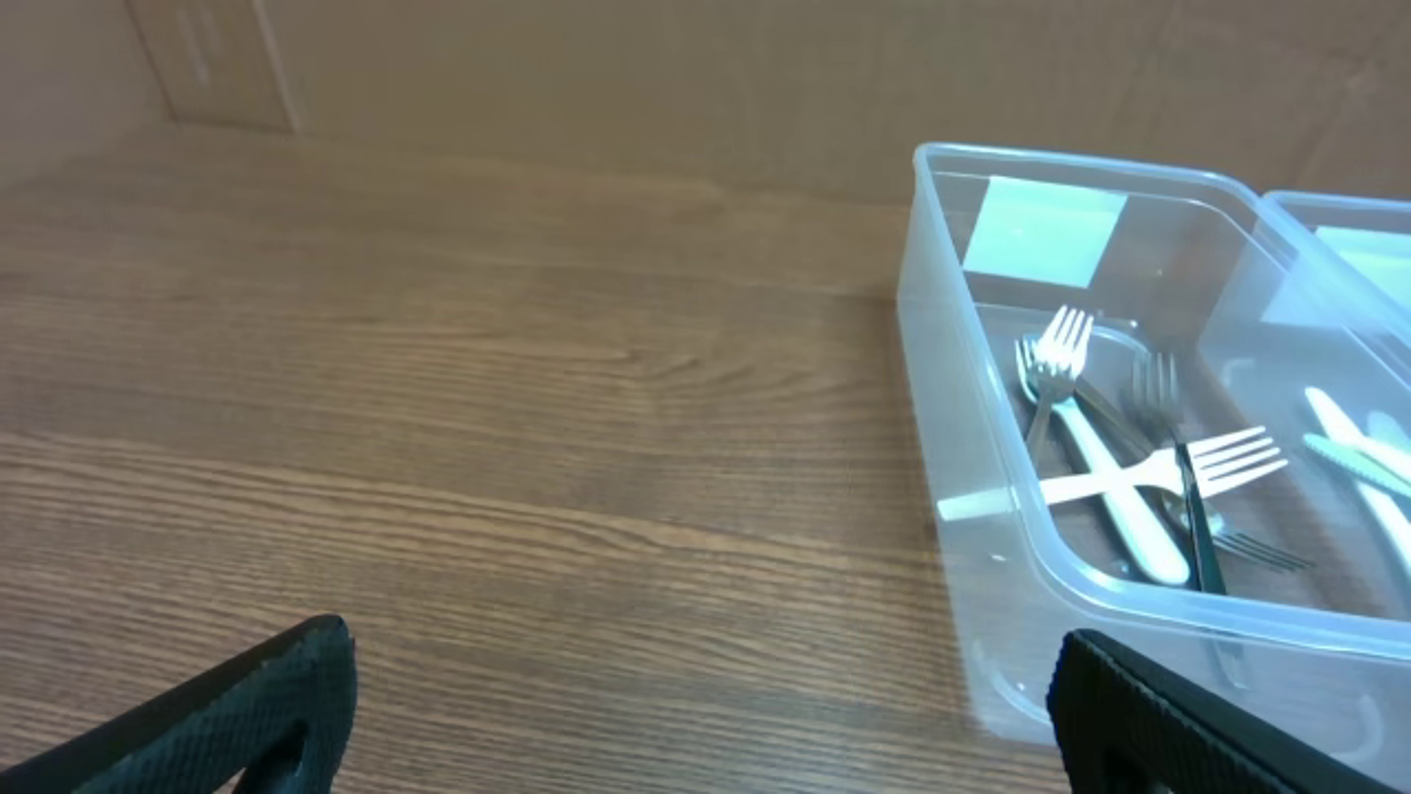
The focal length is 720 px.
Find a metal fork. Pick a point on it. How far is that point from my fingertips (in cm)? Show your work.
Where the fingertips would meet: at (700, 652), depth ≈ 9.5 cm
Metal fork: at (1054, 360), depth ≈ 42.2 cm
Ahead = object depth - fingertip depth = 42.2 - 9.5 = 32.7 cm
Right of the fingertips ≈ 20.6 cm
Down from the fingertips ≈ -5.7 cm
Total distance = √(ahead² + right² + down²) = √(32.7² + 20.6² + (-5.7)²) = 39.1 cm
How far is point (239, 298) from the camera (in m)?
0.425
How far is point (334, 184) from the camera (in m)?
0.555
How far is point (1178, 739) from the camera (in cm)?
7.1
